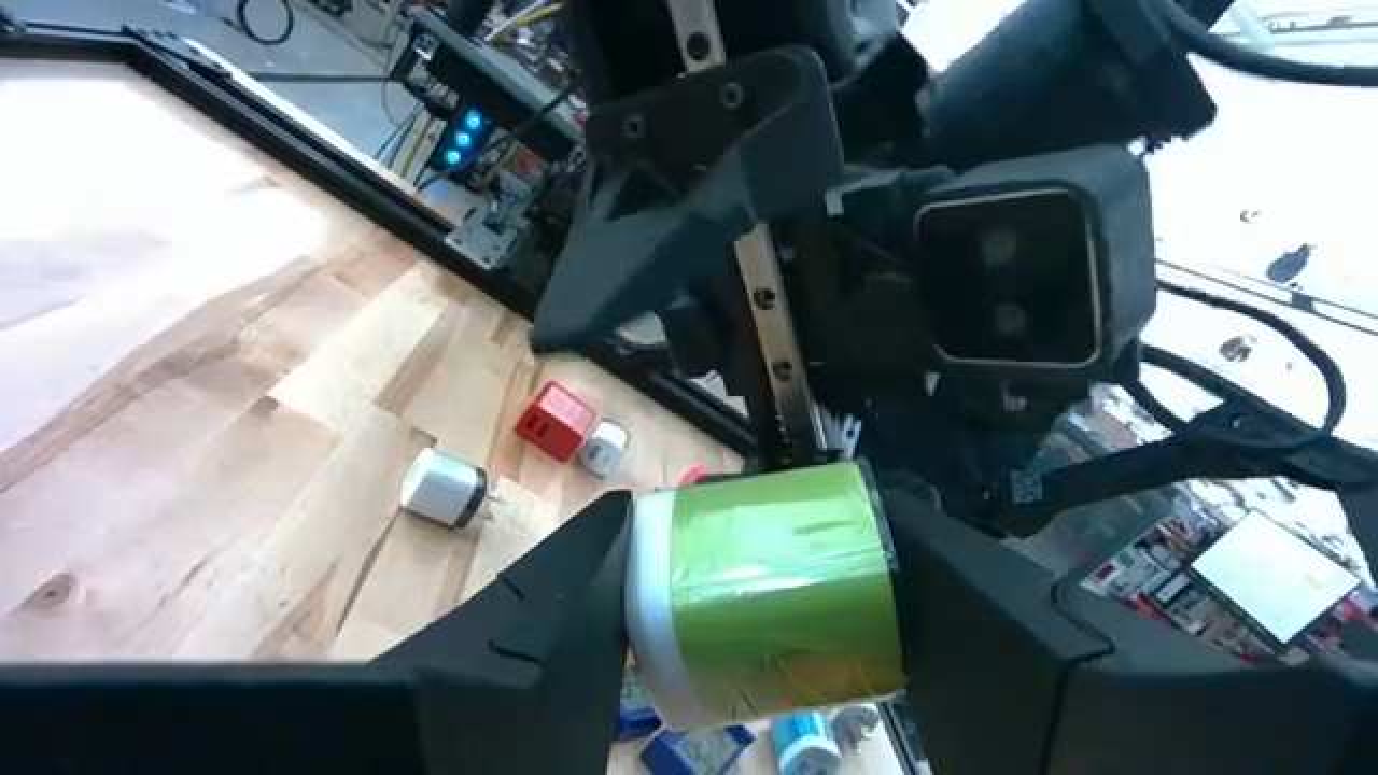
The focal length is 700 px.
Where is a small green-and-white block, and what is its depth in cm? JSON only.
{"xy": [769, 586], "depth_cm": 8.6}
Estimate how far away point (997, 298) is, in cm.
15.4
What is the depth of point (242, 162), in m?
0.564
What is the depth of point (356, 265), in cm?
54.6
